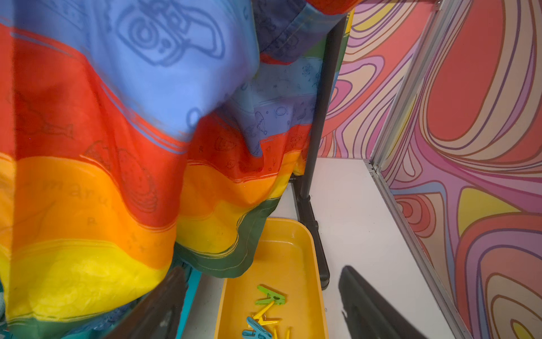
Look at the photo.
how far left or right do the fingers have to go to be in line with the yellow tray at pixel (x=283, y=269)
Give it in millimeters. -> Right: 43 millimeters
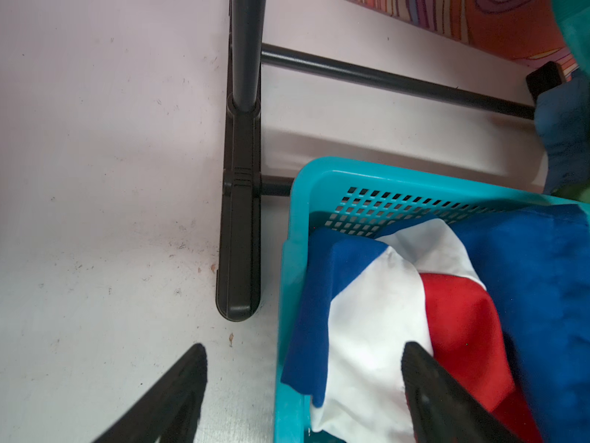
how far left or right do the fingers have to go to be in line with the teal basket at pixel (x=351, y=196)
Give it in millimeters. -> Right: 39 millimeters
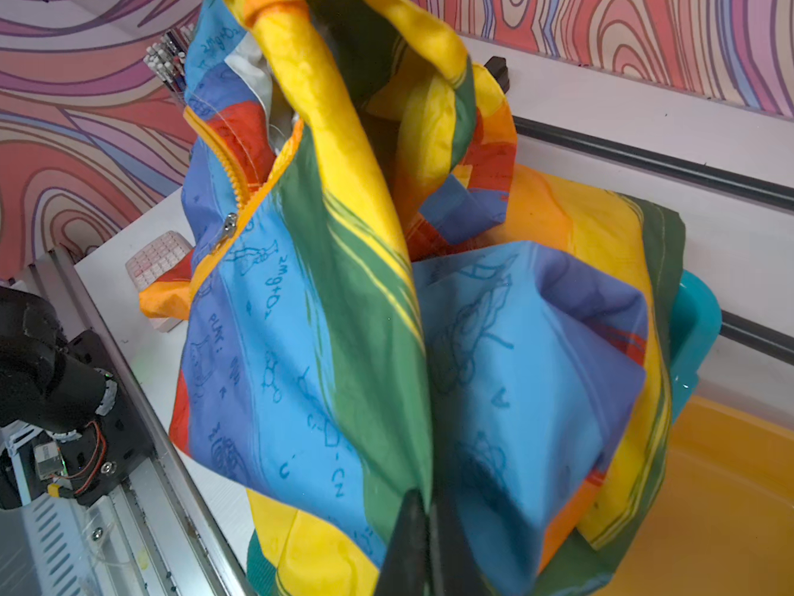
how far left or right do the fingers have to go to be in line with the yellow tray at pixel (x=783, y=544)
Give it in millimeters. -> Right: 238 millimeters
